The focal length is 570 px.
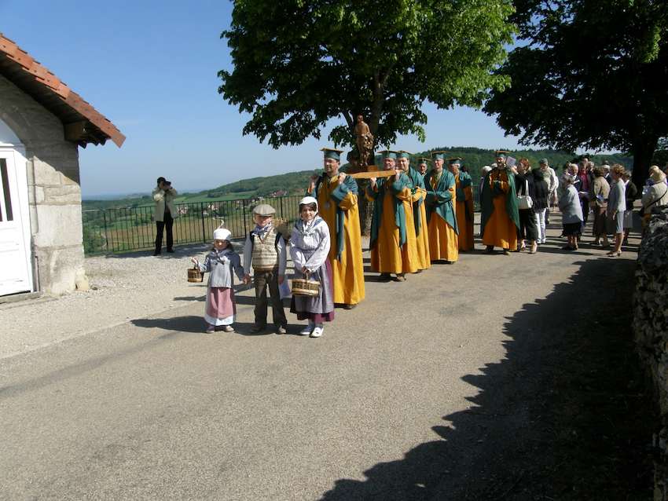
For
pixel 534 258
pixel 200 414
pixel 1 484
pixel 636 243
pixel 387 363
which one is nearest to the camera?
pixel 1 484

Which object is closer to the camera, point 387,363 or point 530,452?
point 530,452

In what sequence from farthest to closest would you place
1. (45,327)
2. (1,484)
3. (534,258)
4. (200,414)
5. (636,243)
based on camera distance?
(636,243)
(534,258)
(45,327)
(200,414)
(1,484)

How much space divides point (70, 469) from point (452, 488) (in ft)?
8.30

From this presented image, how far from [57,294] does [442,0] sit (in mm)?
9837

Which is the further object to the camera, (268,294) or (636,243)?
(636,243)

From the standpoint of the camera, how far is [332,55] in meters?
13.6

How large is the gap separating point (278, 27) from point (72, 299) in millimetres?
7284

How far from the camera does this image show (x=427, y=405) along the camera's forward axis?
4.71 meters

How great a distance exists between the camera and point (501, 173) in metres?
12.2

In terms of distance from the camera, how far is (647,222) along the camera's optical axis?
970 centimetres

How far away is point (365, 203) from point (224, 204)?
5.04 metres

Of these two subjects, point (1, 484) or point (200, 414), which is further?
point (200, 414)

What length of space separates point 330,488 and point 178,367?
2.74 m

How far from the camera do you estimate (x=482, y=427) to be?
14.1 ft

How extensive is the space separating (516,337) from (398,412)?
2515mm

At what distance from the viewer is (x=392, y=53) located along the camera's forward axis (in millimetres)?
12461

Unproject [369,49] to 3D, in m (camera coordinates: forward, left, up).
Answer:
(12.38, -0.77, 4.36)

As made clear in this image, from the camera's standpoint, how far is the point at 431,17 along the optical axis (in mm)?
12539

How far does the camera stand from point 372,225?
9.91m

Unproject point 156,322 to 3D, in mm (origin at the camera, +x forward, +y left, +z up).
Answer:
(7641, 2364, -959)

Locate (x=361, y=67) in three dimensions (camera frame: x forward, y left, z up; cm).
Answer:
(1280, -61, 410)

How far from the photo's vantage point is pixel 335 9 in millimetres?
11562
